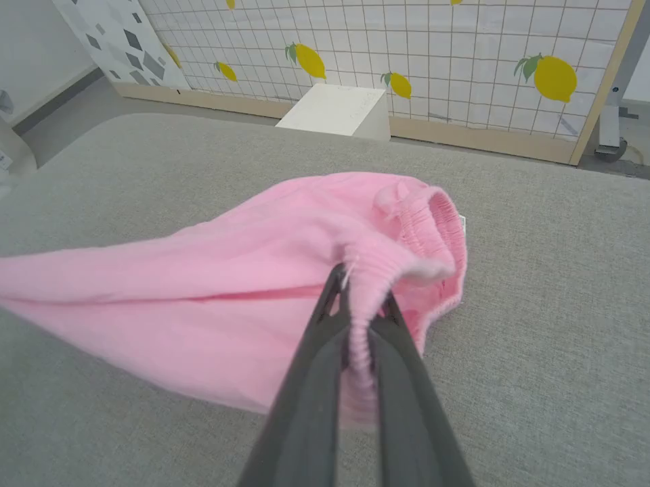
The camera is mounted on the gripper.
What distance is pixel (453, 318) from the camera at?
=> 8.7in.
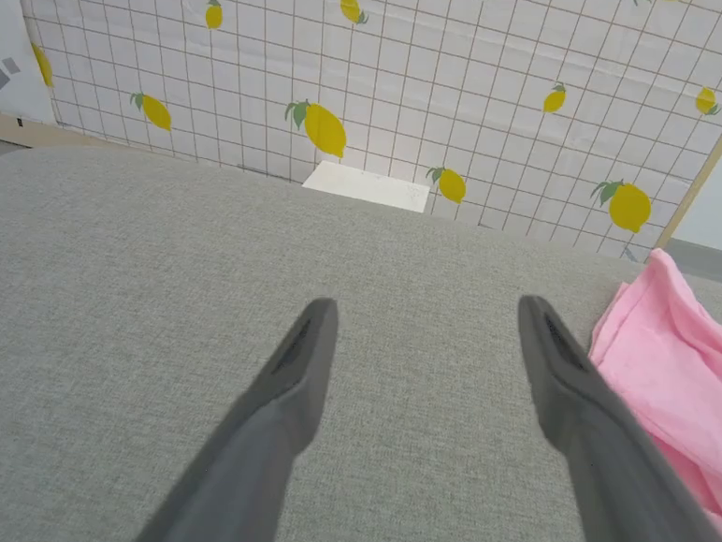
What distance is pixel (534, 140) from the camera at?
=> 28.9in.
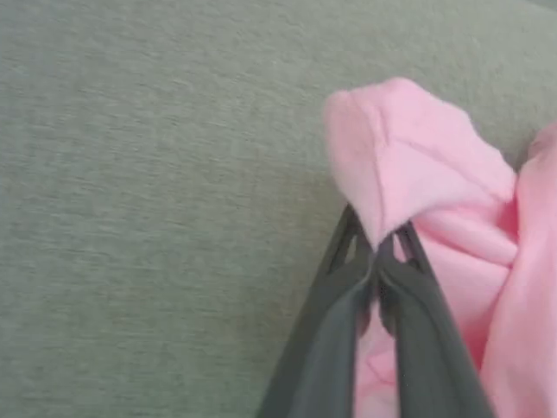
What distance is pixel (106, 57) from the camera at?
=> 7.3in.
